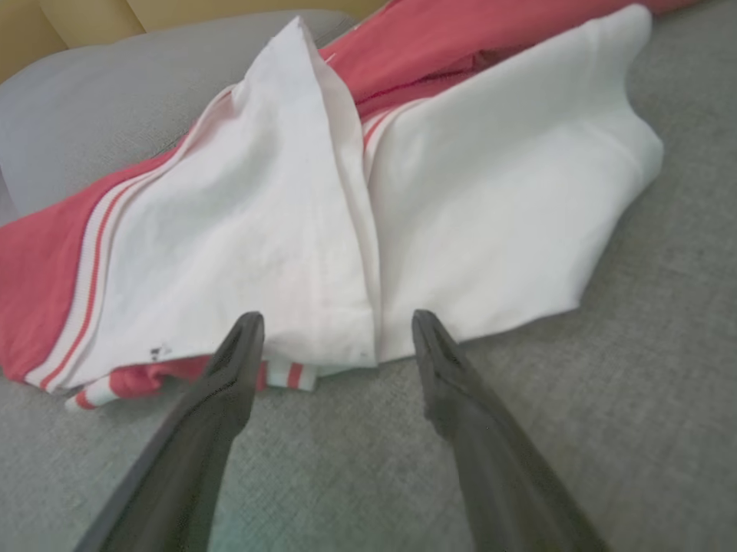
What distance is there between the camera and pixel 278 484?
8.8 cm

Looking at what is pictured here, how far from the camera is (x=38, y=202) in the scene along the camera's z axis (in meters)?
0.402

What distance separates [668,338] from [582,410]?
1.14 inches

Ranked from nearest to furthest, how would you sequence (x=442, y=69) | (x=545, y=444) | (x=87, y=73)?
(x=545, y=444) → (x=442, y=69) → (x=87, y=73)

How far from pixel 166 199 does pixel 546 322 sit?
130mm

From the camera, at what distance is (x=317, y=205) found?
0.118 meters

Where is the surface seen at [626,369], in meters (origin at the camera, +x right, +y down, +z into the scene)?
(0.060, 0.022, 0.090)

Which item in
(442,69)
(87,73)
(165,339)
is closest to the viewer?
(165,339)

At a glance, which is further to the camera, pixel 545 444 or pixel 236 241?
pixel 236 241

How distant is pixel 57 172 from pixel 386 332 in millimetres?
511

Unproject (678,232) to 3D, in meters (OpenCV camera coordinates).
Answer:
(0.087, -0.012, 0.111)

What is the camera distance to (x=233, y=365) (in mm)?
80

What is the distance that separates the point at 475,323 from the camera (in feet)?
0.325

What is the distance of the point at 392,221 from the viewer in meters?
0.122

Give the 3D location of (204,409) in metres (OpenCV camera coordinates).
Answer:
(-0.032, 0.026, 0.070)

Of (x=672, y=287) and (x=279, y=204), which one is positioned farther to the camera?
(x=279, y=204)

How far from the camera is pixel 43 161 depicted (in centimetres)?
46.1

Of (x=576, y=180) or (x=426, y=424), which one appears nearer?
(x=426, y=424)

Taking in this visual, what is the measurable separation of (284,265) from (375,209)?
34mm

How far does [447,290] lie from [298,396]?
51mm

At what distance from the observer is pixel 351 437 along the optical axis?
0.302 feet

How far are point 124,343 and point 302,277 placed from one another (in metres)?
0.064

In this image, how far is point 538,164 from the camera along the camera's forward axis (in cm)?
12.2
